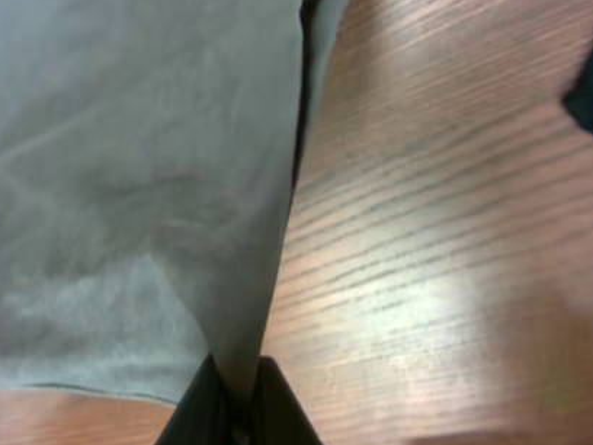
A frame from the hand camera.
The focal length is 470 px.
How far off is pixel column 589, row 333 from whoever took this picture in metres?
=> 0.266 m
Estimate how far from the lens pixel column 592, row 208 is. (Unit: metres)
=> 0.242 m
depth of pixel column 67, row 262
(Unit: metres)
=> 0.288 m
